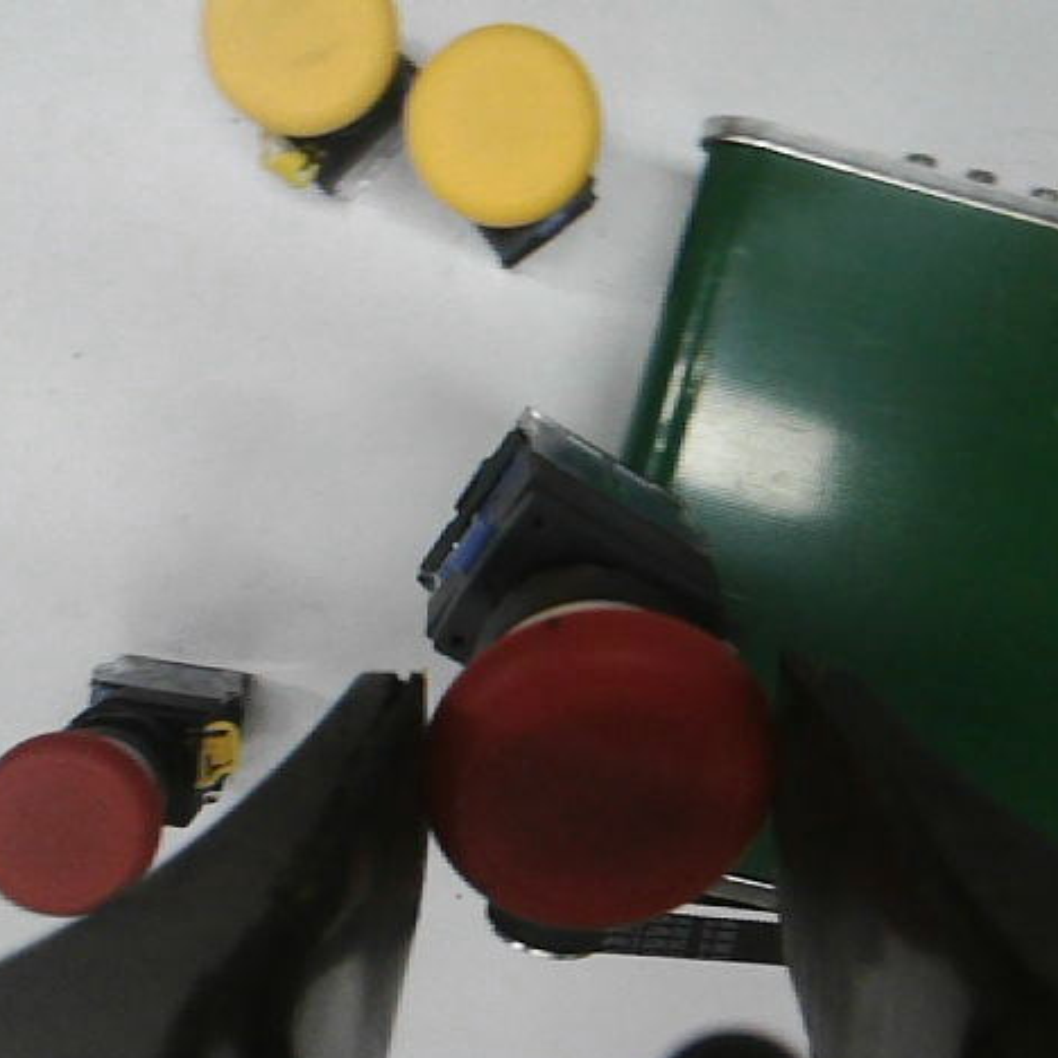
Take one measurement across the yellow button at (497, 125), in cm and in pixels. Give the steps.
Real size ~ 3.8 cm
Edge pixels: (408, 125), (600, 125)
Size in pixels = 600 - 408 = 192 px
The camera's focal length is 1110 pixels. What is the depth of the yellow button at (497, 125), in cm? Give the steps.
Distance from the camera = focal length * real size / size in pixels = 1110 * 3.8 / 192 = 22.0 cm
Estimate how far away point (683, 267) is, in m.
0.236
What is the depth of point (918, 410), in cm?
23.6
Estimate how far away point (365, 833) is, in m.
0.094
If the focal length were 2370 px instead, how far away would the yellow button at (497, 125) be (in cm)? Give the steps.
Distance from the camera = focal length * real size / size in pixels = 2370 * 3.8 / 192 = 46.9 cm
